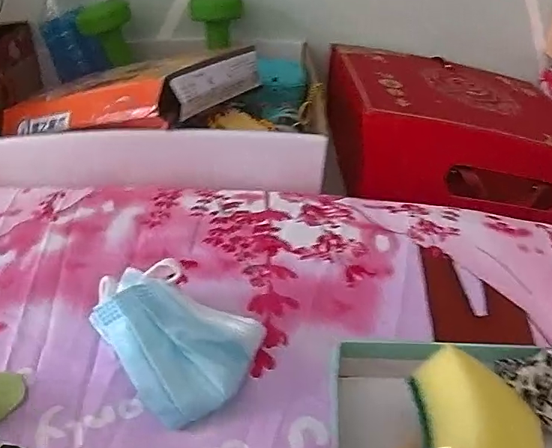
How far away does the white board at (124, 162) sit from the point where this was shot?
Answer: 38.6 cm.
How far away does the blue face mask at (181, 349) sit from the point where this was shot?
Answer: 21.0 cm.
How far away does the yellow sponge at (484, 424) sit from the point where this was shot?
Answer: 15.3 cm.
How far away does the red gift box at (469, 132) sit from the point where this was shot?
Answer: 43.2 cm.
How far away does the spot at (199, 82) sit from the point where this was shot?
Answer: 39.6 cm.
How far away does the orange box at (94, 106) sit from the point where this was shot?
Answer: 38.8 cm.
